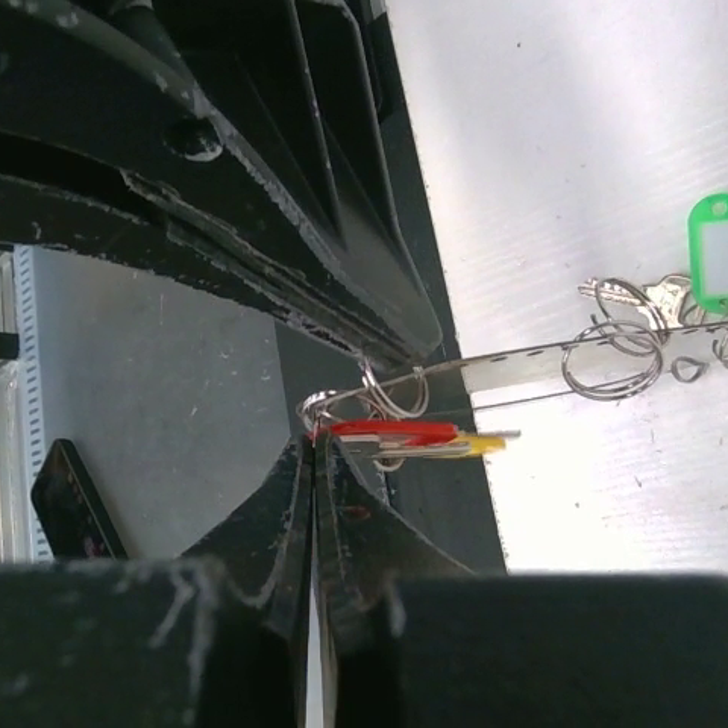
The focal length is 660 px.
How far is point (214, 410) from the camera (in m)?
0.469
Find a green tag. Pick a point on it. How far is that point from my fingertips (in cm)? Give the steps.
Where the fingertips would meet: at (315, 448), depth ≈ 14.9 cm
Green tag: at (719, 223), depth ≈ 26.3 cm
Forward = object depth − fingertip depth = 26.3 − 14.9 = 11.4 cm
Right of the fingertips ≈ 16.3 cm
Down from the fingertips ≈ -7.7 cm
Distance = √(forward² + right² + down²) = √(11.4² + 16.3² + (-7.7)²) = 21.3 cm
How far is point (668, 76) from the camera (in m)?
0.281
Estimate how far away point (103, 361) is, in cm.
57.6
